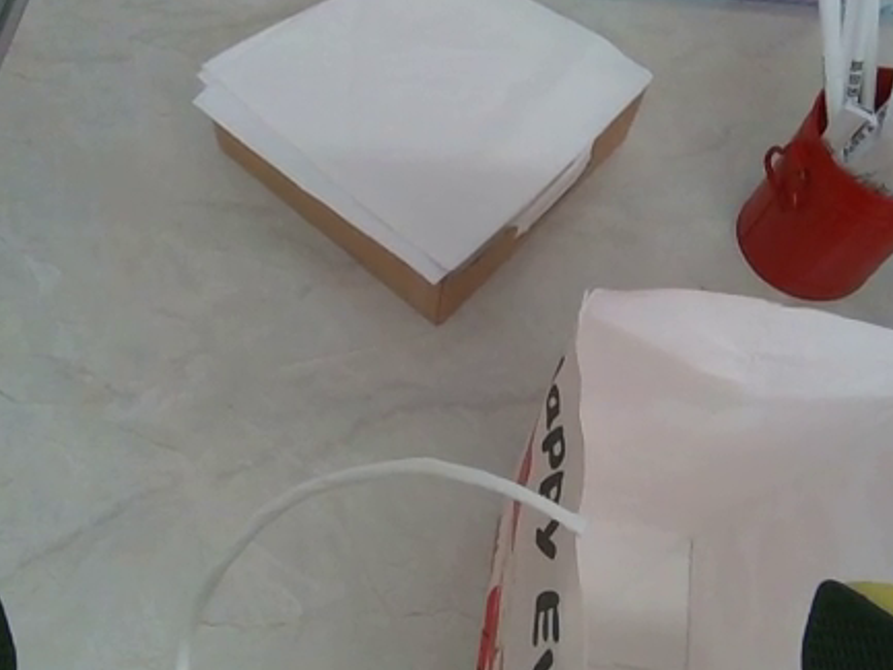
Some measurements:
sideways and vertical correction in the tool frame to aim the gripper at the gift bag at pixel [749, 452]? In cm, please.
Right 13.1 cm; down 10.5 cm.

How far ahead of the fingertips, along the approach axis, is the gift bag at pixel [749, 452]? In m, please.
0.183 m.

